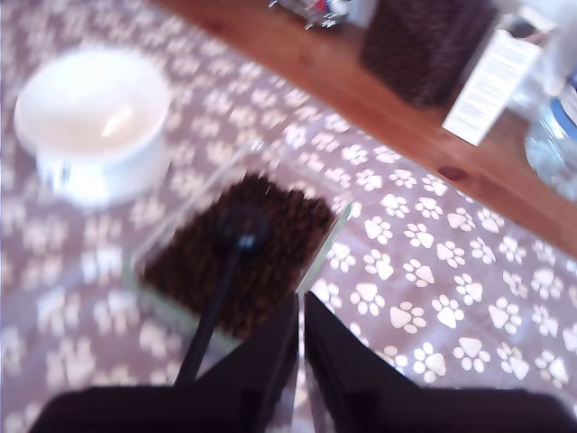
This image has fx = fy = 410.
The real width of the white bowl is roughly 121mm.
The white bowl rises 82mm from the work surface.
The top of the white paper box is 146mm above the work surface.
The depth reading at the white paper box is 467mm.
